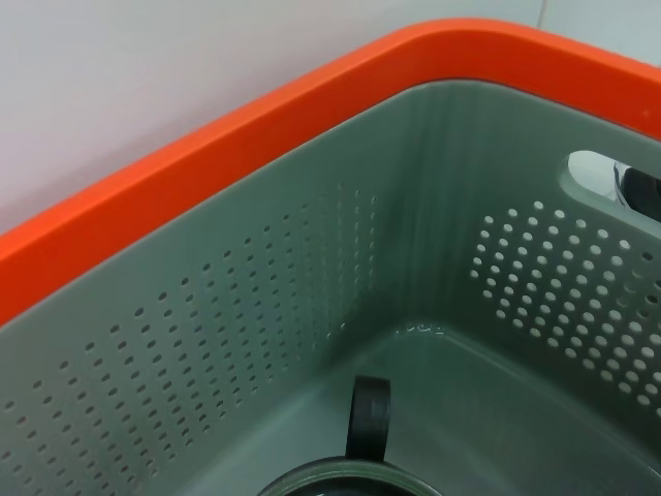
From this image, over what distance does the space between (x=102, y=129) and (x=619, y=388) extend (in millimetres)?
271

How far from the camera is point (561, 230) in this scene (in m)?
0.292

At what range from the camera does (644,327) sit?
290mm

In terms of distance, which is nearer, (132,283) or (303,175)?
(132,283)

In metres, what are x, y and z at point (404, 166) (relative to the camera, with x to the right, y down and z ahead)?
(0.038, -0.040, 0.295)

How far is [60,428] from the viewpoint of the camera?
0.747ft

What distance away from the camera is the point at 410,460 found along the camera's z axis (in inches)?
13.02

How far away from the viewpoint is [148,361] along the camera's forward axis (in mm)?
245

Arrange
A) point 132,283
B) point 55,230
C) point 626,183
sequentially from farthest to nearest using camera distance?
1. point 626,183
2. point 132,283
3. point 55,230

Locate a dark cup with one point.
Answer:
(356, 455)

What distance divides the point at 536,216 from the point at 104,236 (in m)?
0.194

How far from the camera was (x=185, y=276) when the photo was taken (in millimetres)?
235

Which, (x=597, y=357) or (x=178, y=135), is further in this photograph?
(x=597, y=357)

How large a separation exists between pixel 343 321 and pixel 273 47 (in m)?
0.154

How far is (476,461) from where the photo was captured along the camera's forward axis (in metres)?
0.330

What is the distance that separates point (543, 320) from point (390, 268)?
0.084m

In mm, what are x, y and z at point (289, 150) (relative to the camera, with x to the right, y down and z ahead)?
(-13, -39, 238)

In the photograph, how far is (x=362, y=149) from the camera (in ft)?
0.880
